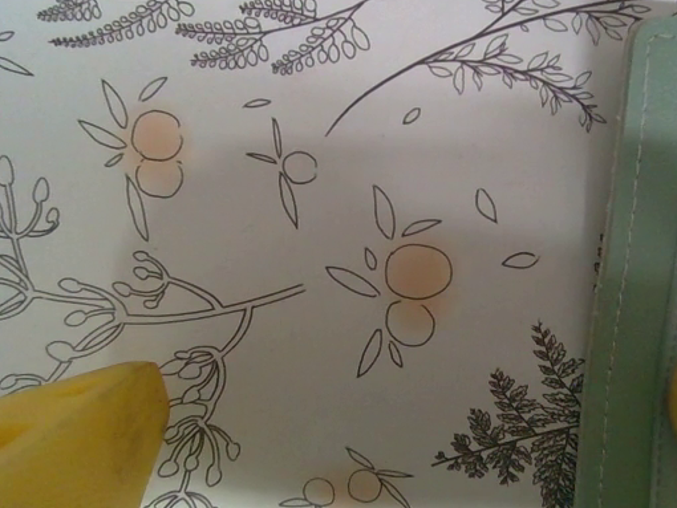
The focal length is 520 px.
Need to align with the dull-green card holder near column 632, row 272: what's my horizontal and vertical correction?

Translate 3.7 cm to the right and 2.0 cm up.

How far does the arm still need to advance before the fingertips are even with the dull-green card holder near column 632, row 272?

Around 0.6 cm forward.

